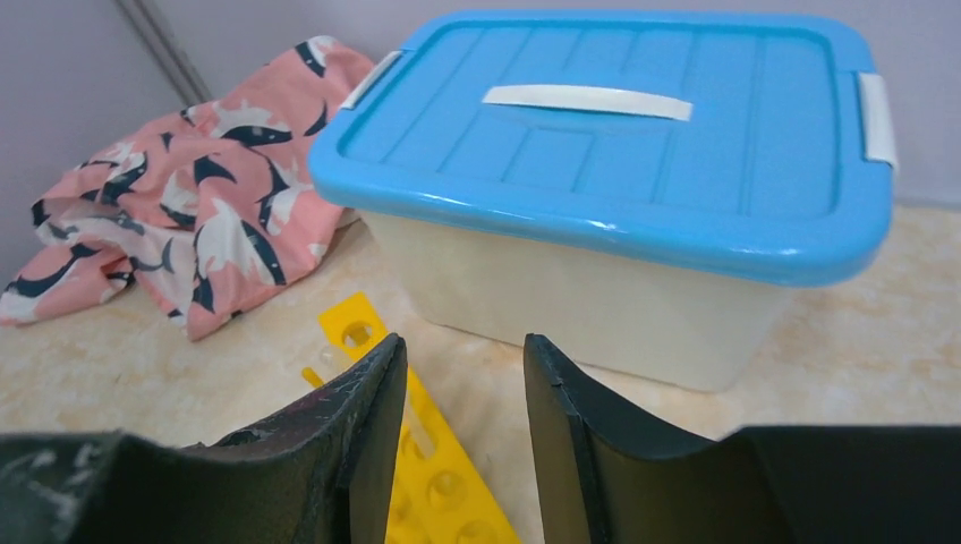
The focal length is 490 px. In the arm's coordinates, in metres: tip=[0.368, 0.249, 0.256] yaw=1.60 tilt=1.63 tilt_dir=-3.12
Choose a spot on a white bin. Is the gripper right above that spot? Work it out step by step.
White bin: at (612, 170)
Spot straight below the gripper: (492, 428)
Gap right in the image ≈ 0.072 m
Gap up in the image ≈ 0.142 m
Image right, in the arm's axes = (cos(yaw), sin(yaw)) = (cos(1.60), sin(1.60)) = (-0.029, 1.000)
Image up, in the arm's axes = (-sin(yaw), cos(yaw)) = (-1.000, -0.029)
Move = gap right * image right + gap up * image up = 0.072 * (-0.029, 1.000) + 0.142 * (-1.000, -0.029) = (-0.144, 0.068) m
Target = tip + move = (0.368, 0.249) + (-0.144, 0.068) = (0.224, 0.317) m
Distance to move = sqrt((-0.144)^2 + 0.068^2) = 0.159 m
Lined up (within 0.02 m)? 0.159 >= 0.02, so no
